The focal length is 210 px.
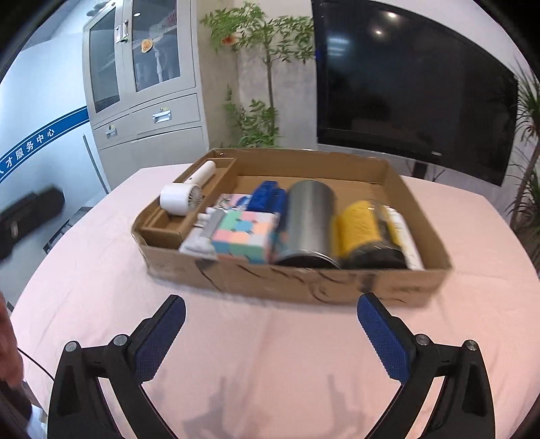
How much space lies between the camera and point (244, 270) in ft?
0.666

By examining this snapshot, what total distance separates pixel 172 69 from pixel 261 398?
38.96 inches

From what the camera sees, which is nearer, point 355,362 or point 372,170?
point 355,362

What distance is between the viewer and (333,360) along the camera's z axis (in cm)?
17.1

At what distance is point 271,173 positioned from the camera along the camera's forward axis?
0.444 m

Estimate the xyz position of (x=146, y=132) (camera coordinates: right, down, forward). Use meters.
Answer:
(-0.590, -0.457, 0.765)

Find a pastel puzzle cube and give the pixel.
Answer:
[245,236]

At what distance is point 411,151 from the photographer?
0.640m

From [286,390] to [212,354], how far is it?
8.4 centimetres

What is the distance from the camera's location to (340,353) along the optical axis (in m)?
0.176

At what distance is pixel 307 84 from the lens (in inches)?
31.78

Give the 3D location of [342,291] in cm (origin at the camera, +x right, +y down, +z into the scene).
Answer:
(7.3, 6.4, 19.9)

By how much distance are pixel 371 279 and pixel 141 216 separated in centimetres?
31.4

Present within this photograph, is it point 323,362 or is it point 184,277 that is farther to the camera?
point 184,277

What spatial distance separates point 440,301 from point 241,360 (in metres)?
0.266

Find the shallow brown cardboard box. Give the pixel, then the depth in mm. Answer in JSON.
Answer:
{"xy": [304, 287], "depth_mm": 204}

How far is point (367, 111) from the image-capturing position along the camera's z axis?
2.022 ft

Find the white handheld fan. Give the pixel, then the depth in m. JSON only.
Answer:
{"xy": [187, 191], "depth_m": 0.300}

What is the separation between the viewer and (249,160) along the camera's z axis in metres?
0.434

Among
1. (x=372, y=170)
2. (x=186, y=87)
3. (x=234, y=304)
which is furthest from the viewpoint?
(x=186, y=87)
